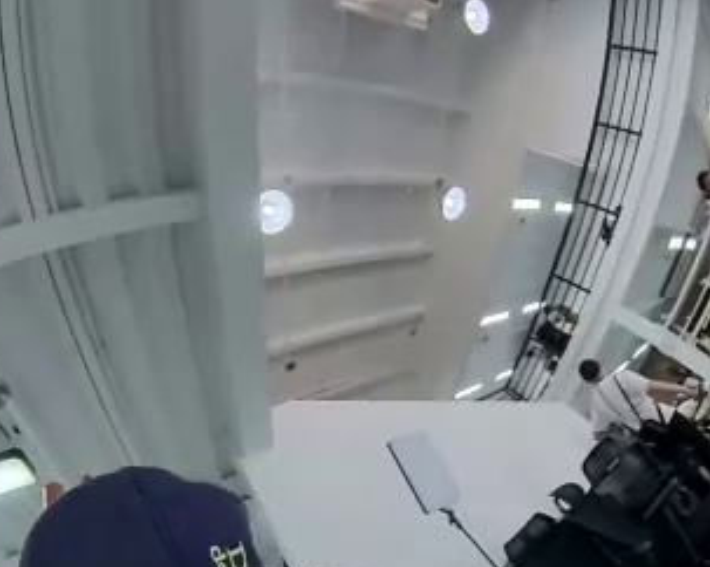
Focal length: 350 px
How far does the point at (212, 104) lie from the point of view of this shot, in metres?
1.226
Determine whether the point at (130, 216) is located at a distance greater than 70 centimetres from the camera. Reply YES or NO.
YES.
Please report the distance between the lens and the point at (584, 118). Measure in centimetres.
514.6
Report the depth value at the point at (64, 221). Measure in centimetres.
107.0
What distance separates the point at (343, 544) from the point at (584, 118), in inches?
253.6
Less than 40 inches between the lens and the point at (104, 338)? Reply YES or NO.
NO.
